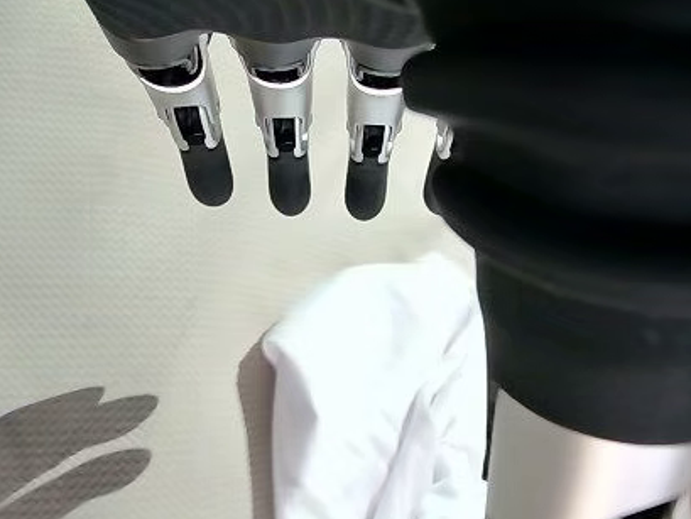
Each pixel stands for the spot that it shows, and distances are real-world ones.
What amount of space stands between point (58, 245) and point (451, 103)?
218 mm

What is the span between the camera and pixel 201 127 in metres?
0.15

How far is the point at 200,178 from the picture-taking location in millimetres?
166

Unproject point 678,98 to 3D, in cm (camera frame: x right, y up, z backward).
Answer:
(2.7, 1.3, -4.6)

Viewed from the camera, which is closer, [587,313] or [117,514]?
[587,313]

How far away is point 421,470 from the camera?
0.29m

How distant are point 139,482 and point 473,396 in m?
0.20

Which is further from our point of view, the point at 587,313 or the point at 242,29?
the point at 242,29

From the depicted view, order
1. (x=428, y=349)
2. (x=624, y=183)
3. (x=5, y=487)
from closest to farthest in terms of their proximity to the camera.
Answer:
(x=624, y=183) → (x=5, y=487) → (x=428, y=349)

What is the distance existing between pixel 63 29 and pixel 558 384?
0.27 metres

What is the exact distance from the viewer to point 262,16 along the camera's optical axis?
0.08 meters

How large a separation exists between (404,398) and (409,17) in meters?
0.24

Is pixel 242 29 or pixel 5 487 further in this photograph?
pixel 5 487

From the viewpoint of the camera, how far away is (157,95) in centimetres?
13.3

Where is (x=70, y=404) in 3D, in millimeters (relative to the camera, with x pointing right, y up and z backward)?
(-115, -61, -211)

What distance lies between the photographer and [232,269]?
0.857ft

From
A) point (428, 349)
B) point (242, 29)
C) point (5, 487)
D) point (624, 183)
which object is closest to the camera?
point (624, 183)

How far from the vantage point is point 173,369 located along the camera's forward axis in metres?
0.23

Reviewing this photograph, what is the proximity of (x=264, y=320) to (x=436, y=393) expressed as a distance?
114 millimetres

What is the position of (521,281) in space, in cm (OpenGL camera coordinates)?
(2.0, -0.3, -6.1)

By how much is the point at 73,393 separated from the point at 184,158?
12.2 cm

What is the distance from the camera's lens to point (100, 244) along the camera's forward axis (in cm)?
23.5

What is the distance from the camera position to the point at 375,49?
13.4cm
